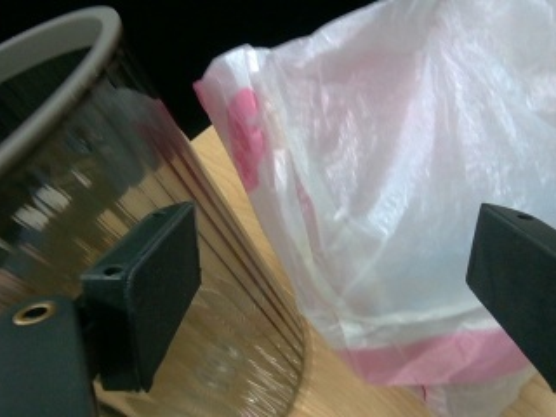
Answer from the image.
viewer distance to the plastic bag located at (450, 174) ... 7.1 inches
pixel (463, 308) depth (from camera) ... 7.2 inches
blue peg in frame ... NO
pixel (70, 49) camera depth ... 8.7 inches
the wastebasket located at (59, 174) depth from viewpoint ... 5.1 inches
